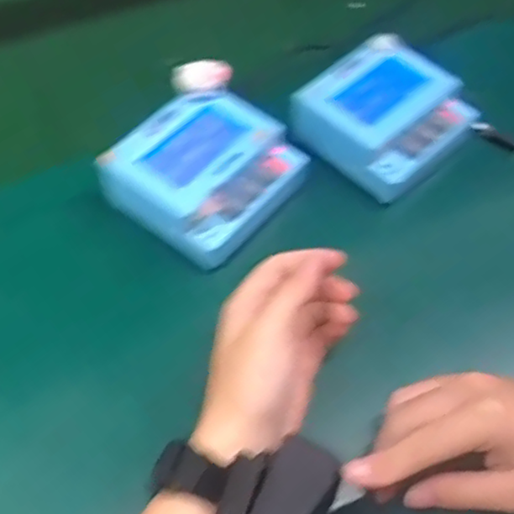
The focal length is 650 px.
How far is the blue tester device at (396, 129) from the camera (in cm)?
49.2
